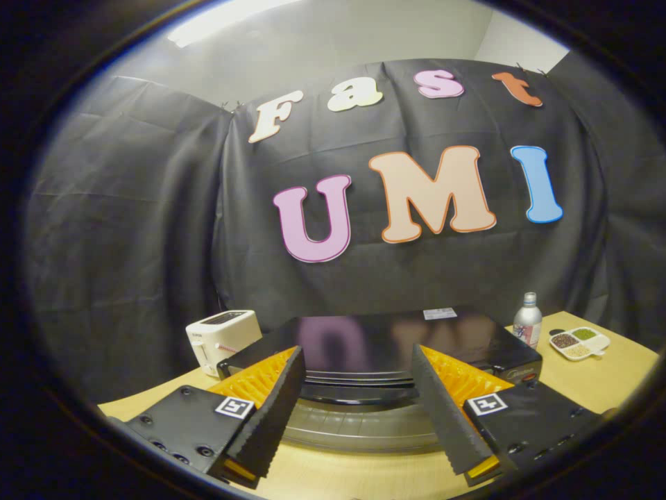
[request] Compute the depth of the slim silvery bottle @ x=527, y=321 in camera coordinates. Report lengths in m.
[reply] 0.296 m
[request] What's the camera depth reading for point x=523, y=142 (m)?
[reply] 0.485 m
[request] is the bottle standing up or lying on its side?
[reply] Standing upright
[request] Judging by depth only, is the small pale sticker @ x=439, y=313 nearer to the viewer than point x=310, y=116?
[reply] yes
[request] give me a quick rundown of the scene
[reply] A two-fingered gripper is facing a wooden table with a large glossy black appliance in the middle, a white toaster-like box on the left, and a bottle and a small divided dish on the right. Black curtains hang behind, with big colourful letters spelling "Fast UMI". The view is a round fisheye image with dark corners.
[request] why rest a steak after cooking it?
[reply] Resting helps the meat hold on to its juices, so less runs out when you slice it.
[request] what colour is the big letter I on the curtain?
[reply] Light blue
